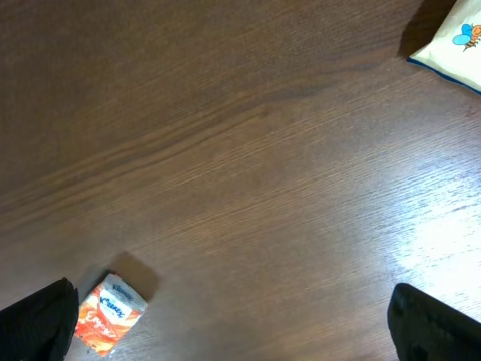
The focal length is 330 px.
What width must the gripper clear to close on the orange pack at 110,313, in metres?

0.081 m

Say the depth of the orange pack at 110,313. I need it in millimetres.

336 mm

